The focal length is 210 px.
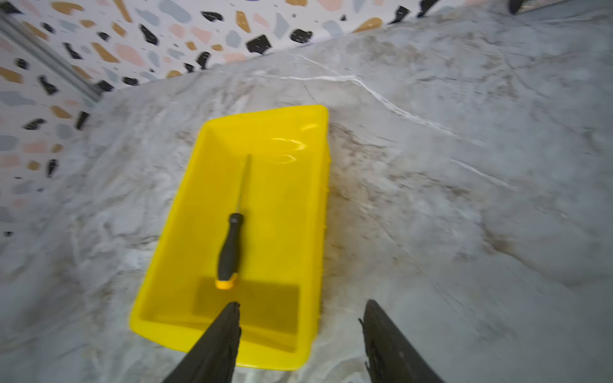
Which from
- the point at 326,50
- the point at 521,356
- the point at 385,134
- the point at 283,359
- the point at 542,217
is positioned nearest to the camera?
the point at 283,359

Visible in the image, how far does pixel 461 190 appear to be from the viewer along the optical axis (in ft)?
0.788

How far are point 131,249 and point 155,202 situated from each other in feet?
0.250

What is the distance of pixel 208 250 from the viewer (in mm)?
286

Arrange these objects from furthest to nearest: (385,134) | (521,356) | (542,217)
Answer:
1. (385,134)
2. (542,217)
3. (521,356)

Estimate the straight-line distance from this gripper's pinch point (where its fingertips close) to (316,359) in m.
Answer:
0.159

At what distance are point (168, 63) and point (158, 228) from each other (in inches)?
16.66

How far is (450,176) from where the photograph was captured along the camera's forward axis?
249mm

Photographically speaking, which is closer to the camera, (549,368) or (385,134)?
(549,368)

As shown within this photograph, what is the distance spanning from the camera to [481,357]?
0.181m

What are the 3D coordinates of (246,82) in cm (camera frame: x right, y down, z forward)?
(-11.3, -20.5, 44.0)

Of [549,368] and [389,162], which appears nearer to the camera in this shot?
[549,368]

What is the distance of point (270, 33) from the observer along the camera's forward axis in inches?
18.09

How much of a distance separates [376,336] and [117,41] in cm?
73.0

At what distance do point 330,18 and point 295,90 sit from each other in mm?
170

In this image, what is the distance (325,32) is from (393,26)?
0.134 m

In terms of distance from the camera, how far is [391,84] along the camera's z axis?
332 millimetres

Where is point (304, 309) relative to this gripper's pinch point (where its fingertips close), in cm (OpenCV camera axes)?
(0.3, 3.6, 7.1)

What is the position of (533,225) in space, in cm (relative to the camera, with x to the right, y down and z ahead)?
(22.6, 3.3, 20.9)

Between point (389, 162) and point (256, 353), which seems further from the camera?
point (389, 162)

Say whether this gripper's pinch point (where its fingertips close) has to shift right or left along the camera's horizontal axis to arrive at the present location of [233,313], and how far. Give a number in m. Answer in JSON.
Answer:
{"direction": "left", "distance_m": 0.026}

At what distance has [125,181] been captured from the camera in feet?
1.360

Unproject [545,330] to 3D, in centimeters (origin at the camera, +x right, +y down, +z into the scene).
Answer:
(20.1, 10.9, 17.7)

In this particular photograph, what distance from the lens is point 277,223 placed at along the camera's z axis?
0.926 feet

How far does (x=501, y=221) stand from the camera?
0.714ft

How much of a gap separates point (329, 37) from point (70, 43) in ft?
2.027

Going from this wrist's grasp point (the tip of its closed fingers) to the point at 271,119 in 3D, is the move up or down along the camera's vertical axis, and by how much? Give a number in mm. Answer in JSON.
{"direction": "up", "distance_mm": 134}
